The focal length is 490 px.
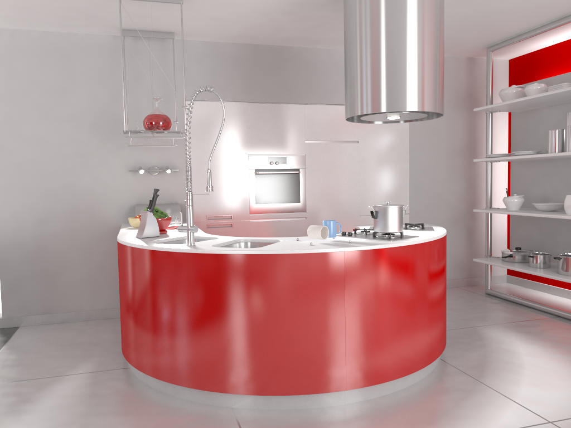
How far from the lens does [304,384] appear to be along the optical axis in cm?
265

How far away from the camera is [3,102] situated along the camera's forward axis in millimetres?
4271

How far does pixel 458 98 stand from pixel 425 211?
1.32m

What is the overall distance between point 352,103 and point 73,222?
2.81 metres

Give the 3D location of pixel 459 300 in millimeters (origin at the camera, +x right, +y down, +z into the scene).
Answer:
(1776, 881, 5055)

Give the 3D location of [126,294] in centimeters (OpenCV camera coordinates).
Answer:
(-101, 51, 314)

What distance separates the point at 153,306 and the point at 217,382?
0.58 meters

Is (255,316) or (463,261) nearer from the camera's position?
(255,316)

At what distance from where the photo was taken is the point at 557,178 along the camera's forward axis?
475cm

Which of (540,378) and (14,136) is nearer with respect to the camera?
(540,378)

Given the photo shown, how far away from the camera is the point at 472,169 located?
18.6 ft

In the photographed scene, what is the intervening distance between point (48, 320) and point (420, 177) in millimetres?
4006

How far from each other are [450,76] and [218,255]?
4.01m

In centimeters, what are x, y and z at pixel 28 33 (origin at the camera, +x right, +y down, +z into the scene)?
(-224, -157, 430)

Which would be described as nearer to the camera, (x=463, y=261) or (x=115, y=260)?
(x=115, y=260)

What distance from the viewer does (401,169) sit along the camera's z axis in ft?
17.7

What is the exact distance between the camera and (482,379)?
9.97 feet

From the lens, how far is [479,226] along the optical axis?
18.8 ft

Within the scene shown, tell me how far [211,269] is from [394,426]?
1.23 metres

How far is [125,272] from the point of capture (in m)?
3.14

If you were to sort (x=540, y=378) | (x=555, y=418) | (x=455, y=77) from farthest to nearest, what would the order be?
(x=455, y=77) → (x=540, y=378) → (x=555, y=418)

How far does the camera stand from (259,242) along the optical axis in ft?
10.3

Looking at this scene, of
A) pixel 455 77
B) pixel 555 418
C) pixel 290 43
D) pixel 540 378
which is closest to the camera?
pixel 555 418
